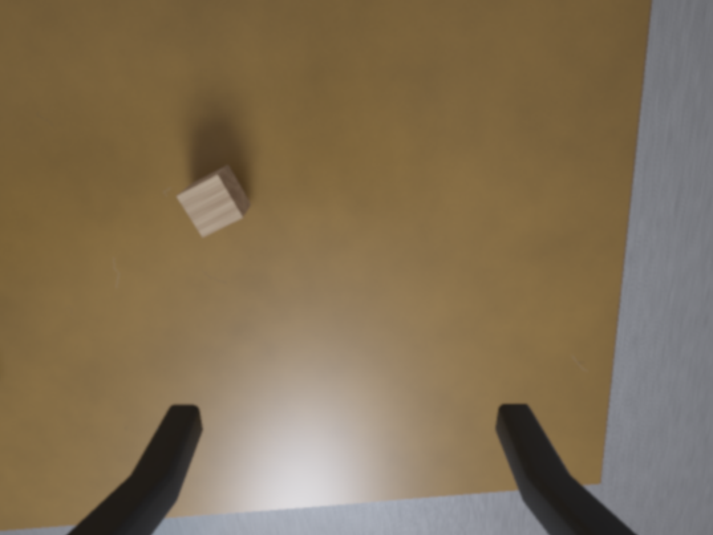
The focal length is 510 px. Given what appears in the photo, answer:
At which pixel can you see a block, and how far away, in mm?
(214, 201), 229 mm

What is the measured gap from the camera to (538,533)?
3.944 feet

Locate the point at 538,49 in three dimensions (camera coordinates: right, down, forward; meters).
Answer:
(0.078, -0.094, 0.228)

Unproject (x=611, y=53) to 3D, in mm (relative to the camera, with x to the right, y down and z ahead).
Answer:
(109, -92, 229)

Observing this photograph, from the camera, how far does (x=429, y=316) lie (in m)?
0.28

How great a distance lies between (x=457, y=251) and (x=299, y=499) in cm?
19.3

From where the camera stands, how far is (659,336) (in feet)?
3.28

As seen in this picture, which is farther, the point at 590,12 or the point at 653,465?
the point at 653,465

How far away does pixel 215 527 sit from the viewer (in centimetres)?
118.9

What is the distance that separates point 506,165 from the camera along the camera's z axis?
9.71 inches

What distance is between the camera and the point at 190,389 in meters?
0.29

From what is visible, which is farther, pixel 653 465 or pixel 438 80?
pixel 653 465

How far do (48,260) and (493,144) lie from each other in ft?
0.76

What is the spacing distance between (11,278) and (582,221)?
295 mm

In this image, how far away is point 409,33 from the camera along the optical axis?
224 millimetres

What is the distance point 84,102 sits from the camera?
0.23 metres

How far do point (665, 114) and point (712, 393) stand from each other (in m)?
0.58

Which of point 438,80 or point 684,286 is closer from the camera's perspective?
point 438,80
